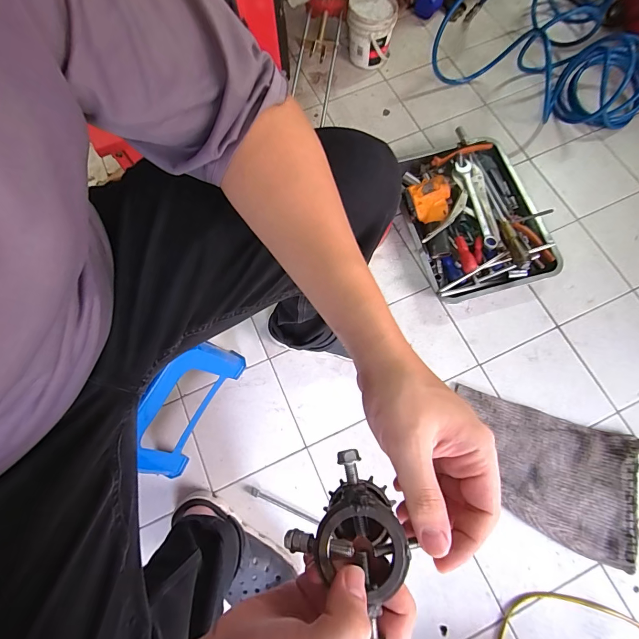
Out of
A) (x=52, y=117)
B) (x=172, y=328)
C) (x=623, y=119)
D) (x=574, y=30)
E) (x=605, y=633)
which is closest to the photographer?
(x=52, y=117)

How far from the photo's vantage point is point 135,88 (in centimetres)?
20.0

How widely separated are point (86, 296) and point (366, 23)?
3.198 ft

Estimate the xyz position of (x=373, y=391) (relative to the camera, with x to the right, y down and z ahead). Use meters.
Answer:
(0.033, 0.044, 0.218)

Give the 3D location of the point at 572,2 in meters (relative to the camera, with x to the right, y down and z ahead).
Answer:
(0.771, -0.966, 1.081)

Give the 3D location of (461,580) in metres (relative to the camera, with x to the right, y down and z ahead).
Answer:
(0.254, 0.467, 0.634)

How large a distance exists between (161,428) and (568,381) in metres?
0.838

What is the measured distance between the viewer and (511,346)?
76.6cm

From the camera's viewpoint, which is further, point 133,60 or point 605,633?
point 605,633

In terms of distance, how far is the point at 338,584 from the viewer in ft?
0.570

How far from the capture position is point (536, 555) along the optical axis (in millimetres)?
642

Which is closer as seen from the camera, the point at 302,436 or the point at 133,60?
the point at 133,60

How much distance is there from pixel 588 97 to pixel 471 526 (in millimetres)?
1266

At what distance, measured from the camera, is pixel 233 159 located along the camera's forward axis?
0.261 m

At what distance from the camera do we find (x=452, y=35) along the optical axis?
1.009m

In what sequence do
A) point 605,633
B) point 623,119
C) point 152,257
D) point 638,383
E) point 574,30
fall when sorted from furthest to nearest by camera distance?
1. point 574,30
2. point 623,119
3. point 638,383
4. point 605,633
5. point 152,257

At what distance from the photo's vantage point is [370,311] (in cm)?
23.2

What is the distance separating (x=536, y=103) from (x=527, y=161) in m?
0.192

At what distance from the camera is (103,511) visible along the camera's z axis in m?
0.339

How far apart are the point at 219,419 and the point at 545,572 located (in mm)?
663

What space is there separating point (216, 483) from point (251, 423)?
12.8 cm

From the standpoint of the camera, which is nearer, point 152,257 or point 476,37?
point 152,257

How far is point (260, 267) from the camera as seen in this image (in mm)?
350
